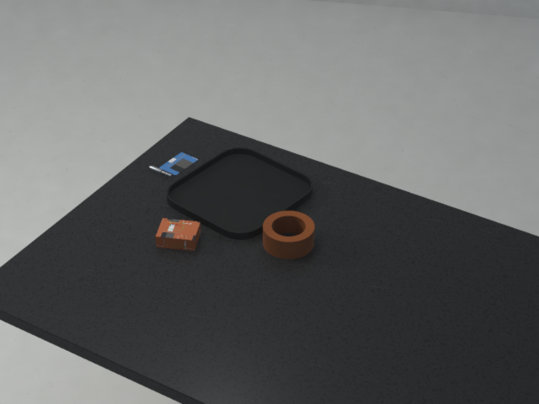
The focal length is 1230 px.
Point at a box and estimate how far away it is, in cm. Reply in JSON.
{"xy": [178, 234], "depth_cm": 273.6}
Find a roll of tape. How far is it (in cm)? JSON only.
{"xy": [288, 225], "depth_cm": 278.2}
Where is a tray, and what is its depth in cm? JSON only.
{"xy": [238, 192], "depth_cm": 291.5}
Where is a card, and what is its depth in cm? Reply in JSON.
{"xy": [178, 163], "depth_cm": 301.5}
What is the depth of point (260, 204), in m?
2.874
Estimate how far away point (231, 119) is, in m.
4.866
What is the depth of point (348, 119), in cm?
487.3
